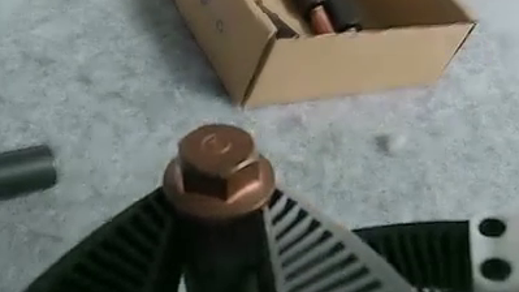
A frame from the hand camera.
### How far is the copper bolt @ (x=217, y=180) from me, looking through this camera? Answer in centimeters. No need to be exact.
11 cm.

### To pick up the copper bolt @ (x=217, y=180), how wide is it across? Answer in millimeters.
Probably around 20 mm.

